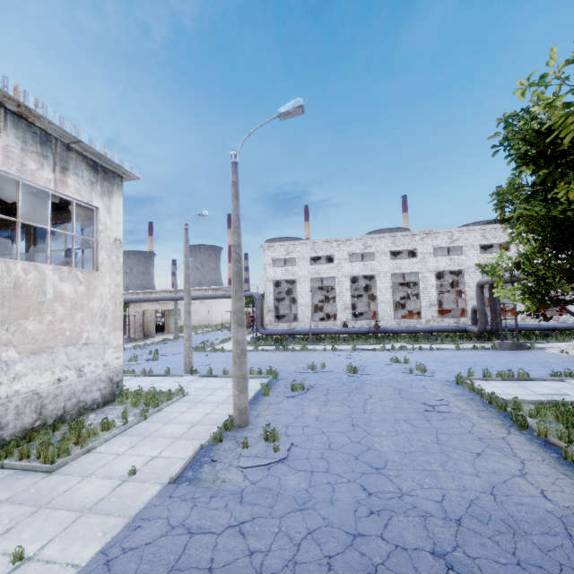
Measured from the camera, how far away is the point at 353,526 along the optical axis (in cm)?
479

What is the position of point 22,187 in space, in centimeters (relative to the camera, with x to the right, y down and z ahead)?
(-928, -348, 1008)

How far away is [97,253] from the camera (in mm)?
11648

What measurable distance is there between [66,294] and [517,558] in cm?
1317

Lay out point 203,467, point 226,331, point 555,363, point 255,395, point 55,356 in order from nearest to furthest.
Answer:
point 203,467
point 55,356
point 255,395
point 555,363
point 226,331

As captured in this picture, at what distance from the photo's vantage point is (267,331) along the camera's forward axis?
2975cm

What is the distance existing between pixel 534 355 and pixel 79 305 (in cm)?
2482

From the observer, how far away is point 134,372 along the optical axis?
55.6 ft

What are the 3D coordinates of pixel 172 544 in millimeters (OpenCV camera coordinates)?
(-1818, 4099, 4562)

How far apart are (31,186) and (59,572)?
34.3ft

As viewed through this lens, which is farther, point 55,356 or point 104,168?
point 104,168

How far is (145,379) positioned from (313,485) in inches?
504

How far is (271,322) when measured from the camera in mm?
34219

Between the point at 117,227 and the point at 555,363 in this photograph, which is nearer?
the point at 117,227

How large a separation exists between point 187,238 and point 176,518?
47.1 ft

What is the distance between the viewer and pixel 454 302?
47.1 meters

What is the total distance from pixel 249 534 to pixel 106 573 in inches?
81.3

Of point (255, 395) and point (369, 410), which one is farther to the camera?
point (255, 395)

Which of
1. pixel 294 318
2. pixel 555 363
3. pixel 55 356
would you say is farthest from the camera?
pixel 294 318

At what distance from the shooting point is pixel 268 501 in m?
5.49

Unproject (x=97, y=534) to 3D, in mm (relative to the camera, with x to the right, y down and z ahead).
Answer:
(-3201, 4170, 4844)

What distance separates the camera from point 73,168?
10.7m

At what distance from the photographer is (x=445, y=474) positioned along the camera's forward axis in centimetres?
612
